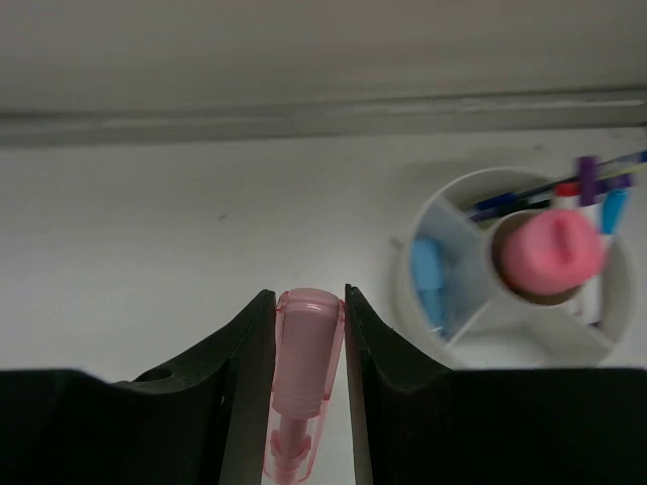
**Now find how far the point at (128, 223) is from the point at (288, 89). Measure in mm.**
203 mm.

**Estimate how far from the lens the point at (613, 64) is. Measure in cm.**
38.6 cm.

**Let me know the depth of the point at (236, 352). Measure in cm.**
8.7 cm.

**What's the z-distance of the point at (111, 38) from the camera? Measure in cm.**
33.1 cm.

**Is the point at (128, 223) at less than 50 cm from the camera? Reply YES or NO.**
YES.

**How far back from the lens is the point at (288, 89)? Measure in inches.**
15.8 in.

